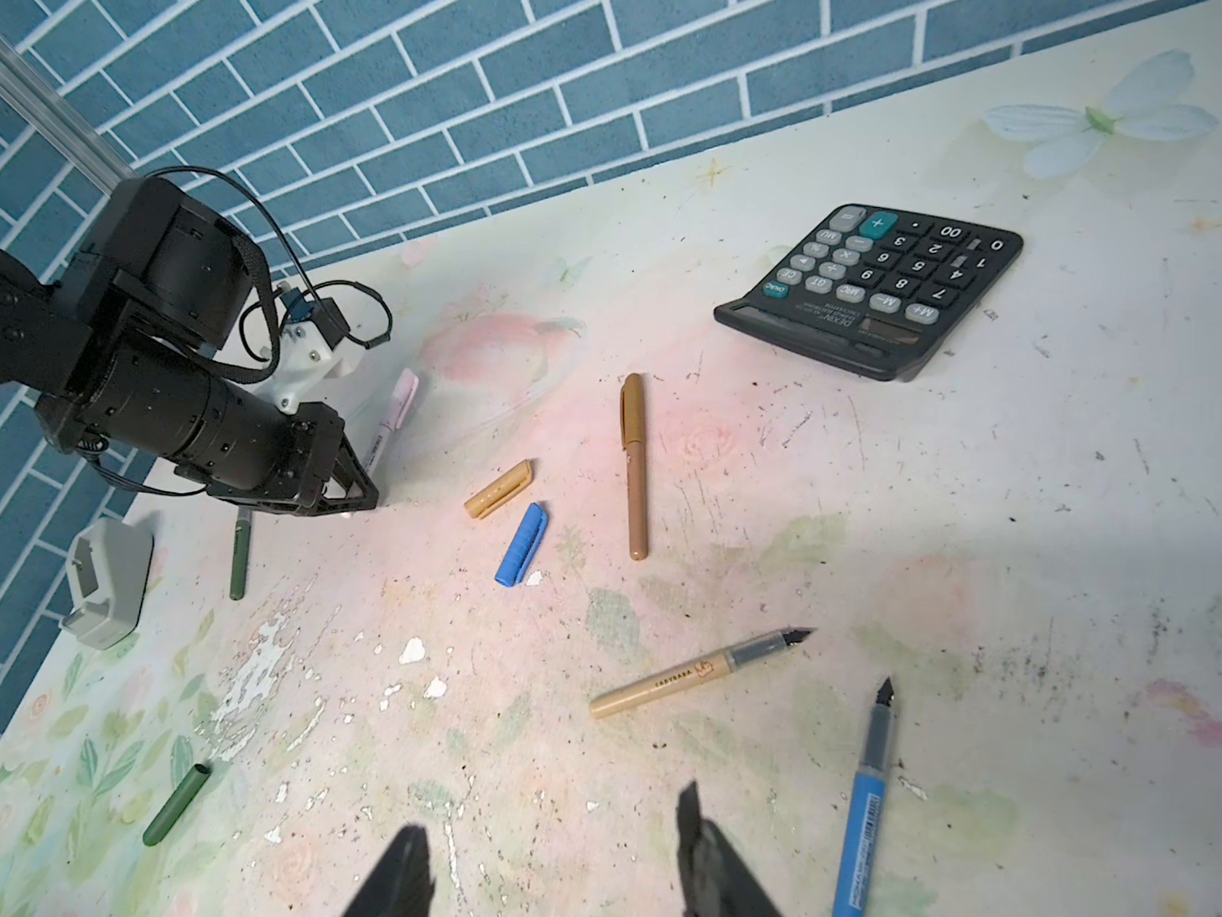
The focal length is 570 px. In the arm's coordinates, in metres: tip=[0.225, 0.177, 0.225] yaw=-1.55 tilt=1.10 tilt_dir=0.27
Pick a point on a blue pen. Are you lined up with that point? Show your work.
Blue pen: pixel (857, 862)
Going straight down, the gripper lands at: (750, 893)
Offset right in the picture ≈ 0.047 m
Offset up in the picture ≈ 0.009 m
Picture right, in the arm's axes = (cos(yaw), sin(yaw)) = (cos(-1.55), sin(-1.55)) = (0.021, -1.000)
Picture up, in the arm's axes = (-sin(yaw), cos(yaw)) = (1.000, 0.021)
Move = offset right · picture right + offset up · picture up = 0.047 · (0.021, -1.000) + 0.009 · (1.000, 0.021) = (0.010, -0.047) m
Target = tip + move = (0.225, 0.177) + (0.010, -0.047) = (0.235, 0.130) m
Length of the move = √(0.010² + (-0.047)²) = 0.048 m
Lined up (within 0.02 m)? 0.048 ≥ 0.02, so no
